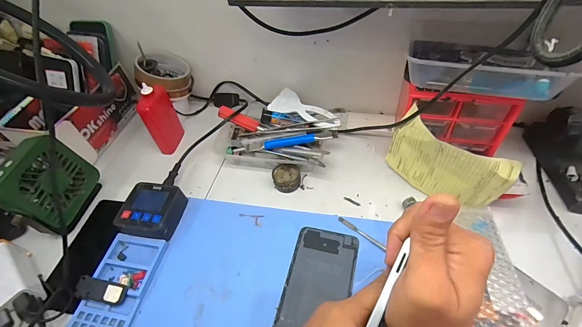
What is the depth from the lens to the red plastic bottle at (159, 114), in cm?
47.8
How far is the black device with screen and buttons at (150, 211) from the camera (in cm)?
41.3
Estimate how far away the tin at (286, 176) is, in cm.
44.5
